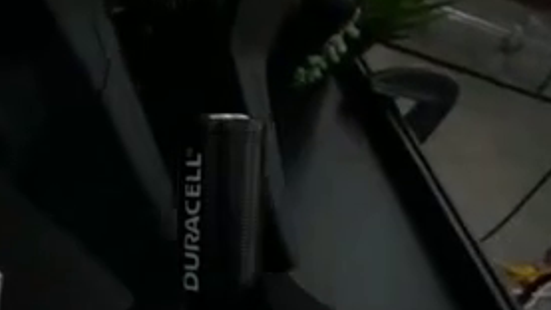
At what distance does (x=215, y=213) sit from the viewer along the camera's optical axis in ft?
0.317

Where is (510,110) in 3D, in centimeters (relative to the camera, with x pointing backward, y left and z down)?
(-338.4, -109.8, -20.8)

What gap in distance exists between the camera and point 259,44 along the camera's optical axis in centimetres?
15.9

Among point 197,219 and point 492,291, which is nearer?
point 197,219

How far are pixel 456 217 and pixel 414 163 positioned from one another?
5.4 centimetres

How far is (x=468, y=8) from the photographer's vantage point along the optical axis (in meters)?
3.541

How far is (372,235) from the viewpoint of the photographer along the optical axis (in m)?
0.439

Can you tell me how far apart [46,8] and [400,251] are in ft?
1.215

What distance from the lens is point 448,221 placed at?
1.547 ft

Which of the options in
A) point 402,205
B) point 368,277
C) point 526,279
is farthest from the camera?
point 526,279

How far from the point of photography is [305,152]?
1.554 feet

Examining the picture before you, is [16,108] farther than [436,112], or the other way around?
[436,112]

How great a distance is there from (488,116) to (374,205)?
9.408ft

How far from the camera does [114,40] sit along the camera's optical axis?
0.114 m

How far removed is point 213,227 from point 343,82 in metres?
0.497

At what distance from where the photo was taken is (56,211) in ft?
0.374

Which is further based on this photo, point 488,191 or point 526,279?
point 488,191

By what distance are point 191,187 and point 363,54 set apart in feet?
1.562

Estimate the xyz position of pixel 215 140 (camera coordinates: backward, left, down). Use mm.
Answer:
(-98, 9, -2)

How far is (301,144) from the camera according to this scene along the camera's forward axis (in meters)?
0.477

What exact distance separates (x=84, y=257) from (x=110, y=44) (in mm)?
204

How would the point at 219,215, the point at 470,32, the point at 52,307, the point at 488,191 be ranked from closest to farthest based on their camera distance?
1. the point at 219,215
2. the point at 52,307
3. the point at 488,191
4. the point at 470,32

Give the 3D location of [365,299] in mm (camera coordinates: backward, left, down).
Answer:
(-388, -50, 84)
